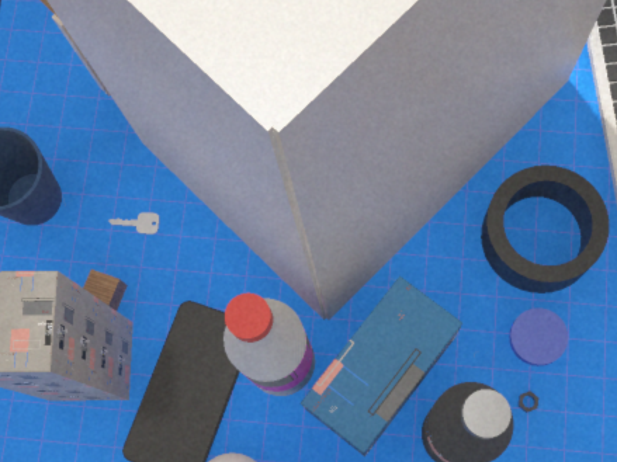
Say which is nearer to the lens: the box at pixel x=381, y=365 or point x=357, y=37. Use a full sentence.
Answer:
Measured from the camera, the closer of the box at pixel x=381, y=365 and point x=357, y=37 is point x=357, y=37.
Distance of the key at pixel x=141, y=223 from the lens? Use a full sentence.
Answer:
Along the camera's viewing axis, the key at pixel x=141, y=223 is 875 millimetres out.
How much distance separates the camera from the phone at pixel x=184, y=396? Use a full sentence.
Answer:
The range from the camera to the phone at pixel x=184, y=396 is 825 millimetres.
